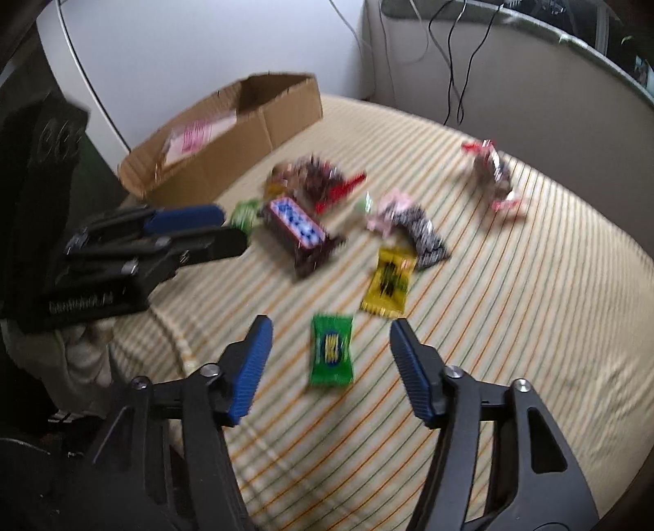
In this picture, how far from the camera is pixel [478, 336] in m?
Maybe 0.137 m.

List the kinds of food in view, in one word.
Candy

What's the camera's distance to pixel [380, 119] in m?
Somewhere near 0.283 m.

Which one is more distant from the lens: pixel [361, 420] or pixel [536, 232]?
Pixel [536, 232] is the more distant one.

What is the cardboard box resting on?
The cardboard box is on a table with a striped cloth.

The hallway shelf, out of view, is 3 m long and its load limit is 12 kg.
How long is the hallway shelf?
3 m

Work out how far the green candy seen at [331, 350] is from the camera's viewpoint. [m]
It's 0.142 m away.

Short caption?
Robot grippers near wrapped candies

